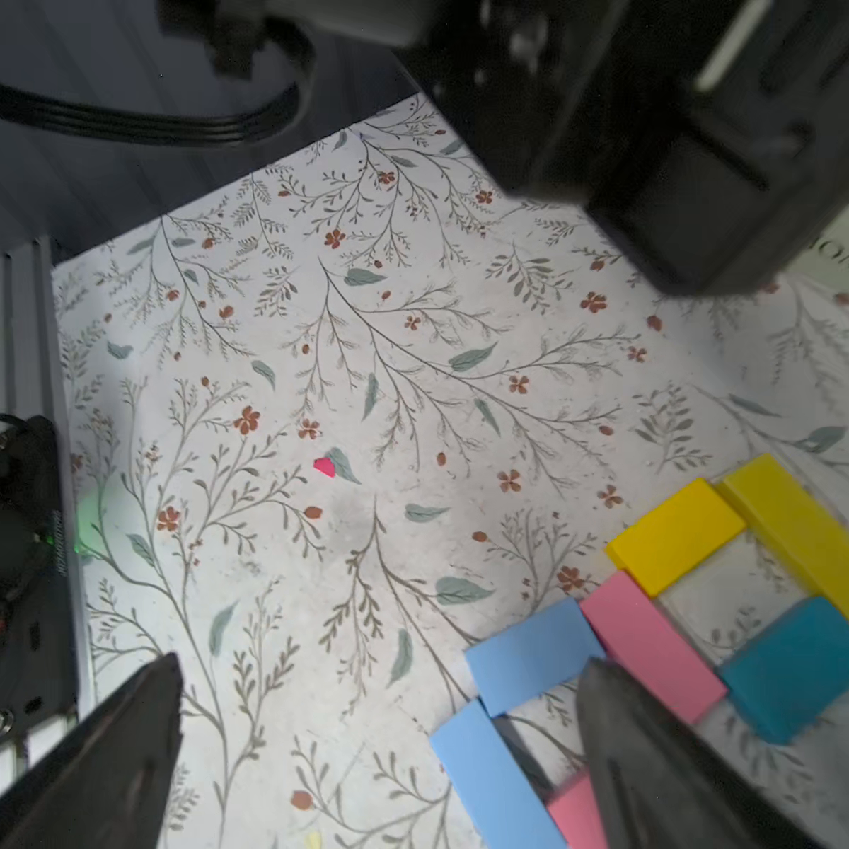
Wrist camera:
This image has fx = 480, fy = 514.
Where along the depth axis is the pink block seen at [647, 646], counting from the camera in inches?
8.7 inches
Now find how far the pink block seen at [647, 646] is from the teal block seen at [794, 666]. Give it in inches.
2.3 inches
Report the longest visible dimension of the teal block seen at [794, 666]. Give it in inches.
2.5 inches
